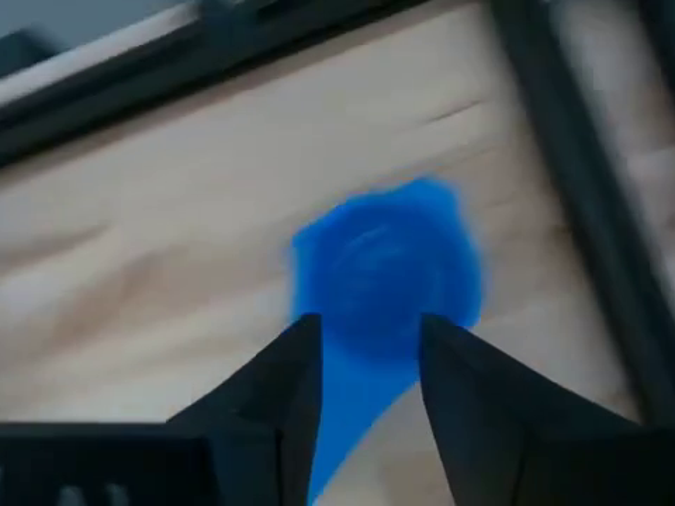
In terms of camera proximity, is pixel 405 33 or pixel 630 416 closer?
pixel 630 416

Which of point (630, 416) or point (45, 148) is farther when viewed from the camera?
point (45, 148)

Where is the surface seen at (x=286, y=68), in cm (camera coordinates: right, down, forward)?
(-2.5, -8.8, 21.6)

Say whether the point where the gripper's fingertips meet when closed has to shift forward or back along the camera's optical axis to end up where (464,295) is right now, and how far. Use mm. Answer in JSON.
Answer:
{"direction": "forward", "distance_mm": 82}

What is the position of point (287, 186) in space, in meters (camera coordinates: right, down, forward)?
(-0.023, -0.031, 0.212)

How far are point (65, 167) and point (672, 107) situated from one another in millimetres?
281

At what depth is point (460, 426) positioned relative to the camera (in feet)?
0.27

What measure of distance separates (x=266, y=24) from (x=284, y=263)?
0.362 ft

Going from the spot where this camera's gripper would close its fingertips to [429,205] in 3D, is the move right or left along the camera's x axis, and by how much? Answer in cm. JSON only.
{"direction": "right", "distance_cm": 3.1}

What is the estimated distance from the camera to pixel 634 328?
0.19 meters

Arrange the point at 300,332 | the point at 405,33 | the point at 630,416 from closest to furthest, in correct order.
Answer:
the point at 300,332
the point at 630,416
the point at 405,33

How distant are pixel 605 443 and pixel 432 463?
16.2 cm

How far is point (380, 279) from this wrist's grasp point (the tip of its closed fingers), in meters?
0.09

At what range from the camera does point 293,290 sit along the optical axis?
0.680ft

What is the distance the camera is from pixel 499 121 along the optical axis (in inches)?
7.99

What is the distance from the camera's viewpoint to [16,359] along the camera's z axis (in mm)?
221

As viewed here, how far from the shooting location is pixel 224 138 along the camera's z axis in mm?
217

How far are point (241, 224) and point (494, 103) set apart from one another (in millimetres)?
127

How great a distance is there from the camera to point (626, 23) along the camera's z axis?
7.80 inches

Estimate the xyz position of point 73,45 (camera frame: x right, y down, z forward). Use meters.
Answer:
(-0.134, -0.105, 0.227)

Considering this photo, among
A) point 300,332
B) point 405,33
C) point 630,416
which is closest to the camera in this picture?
point 300,332

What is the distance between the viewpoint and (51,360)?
21.9 cm

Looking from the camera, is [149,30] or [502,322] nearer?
[502,322]

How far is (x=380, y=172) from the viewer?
207mm

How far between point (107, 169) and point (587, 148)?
0.726ft

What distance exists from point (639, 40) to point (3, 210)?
1.020 ft

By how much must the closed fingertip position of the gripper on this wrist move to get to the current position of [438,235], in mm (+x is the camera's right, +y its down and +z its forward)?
(35, -27, 85)
